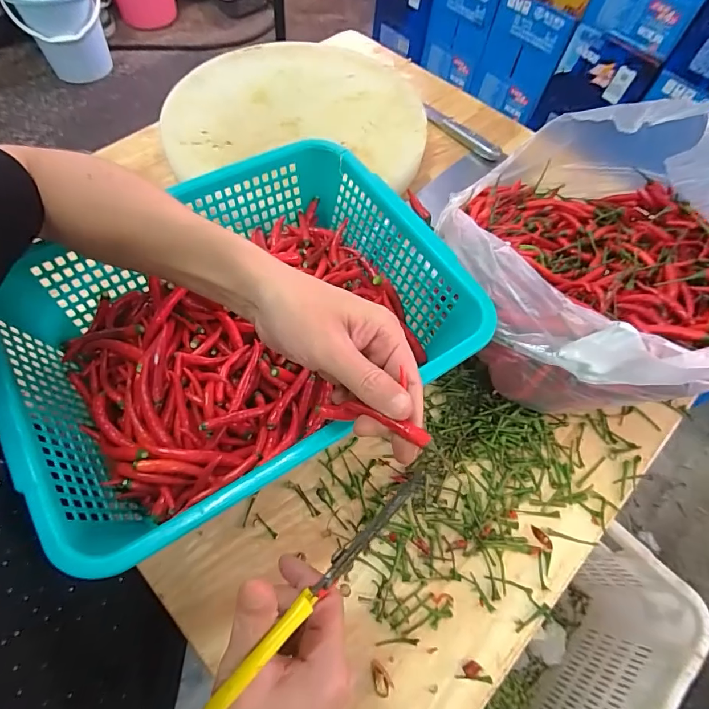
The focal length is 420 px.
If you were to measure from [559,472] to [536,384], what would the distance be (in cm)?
9.5

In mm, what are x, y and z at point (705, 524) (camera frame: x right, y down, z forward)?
(935, 455, 1173)

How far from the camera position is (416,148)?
58.5cm

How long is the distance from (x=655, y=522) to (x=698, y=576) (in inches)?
5.71

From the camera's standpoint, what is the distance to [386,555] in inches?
14.89

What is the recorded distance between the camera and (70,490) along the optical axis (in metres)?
0.299

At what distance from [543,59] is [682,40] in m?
0.323

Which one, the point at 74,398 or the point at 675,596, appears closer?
the point at 74,398

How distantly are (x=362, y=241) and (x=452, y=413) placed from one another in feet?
0.709

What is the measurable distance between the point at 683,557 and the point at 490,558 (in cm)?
110.2

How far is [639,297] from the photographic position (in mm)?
432

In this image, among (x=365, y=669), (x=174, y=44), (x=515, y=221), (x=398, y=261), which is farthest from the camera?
(x=174, y=44)

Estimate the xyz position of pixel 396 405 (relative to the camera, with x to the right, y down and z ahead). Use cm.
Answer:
(2.5, 3.0, 25.2)

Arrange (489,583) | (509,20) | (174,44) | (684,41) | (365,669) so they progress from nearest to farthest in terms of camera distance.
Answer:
(365,669), (489,583), (684,41), (509,20), (174,44)

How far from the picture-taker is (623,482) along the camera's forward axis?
0.431 metres

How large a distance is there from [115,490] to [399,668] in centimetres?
28.0

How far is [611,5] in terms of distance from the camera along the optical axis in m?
1.016

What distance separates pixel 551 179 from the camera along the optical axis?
22.45 inches

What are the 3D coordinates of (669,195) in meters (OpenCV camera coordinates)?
(0.376, -0.190, 0.527)

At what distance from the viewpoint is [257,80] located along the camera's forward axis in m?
0.625

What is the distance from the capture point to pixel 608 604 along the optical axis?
0.991 m

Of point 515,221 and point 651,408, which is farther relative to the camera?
point 515,221

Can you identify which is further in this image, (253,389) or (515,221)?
(515,221)
